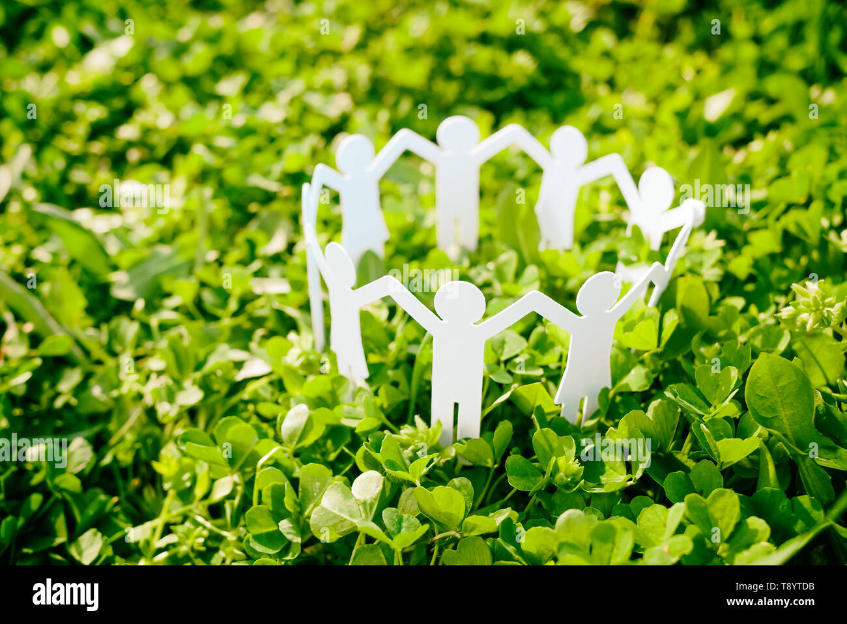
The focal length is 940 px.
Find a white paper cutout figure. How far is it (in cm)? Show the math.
Location: (346, 305)
Endpoints: (308, 222), (361, 383)
Span in the image = √((361 − 308)² + (383 − 222)²) = 169 px
Physical span ≈ 6.2 cm
Distance = focal length × physical span ÷ span in the image = 940 × 6.2 ÷ 169 = 34.5 cm
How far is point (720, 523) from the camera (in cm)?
29.2
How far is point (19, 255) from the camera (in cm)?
46.2
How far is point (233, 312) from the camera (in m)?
0.429
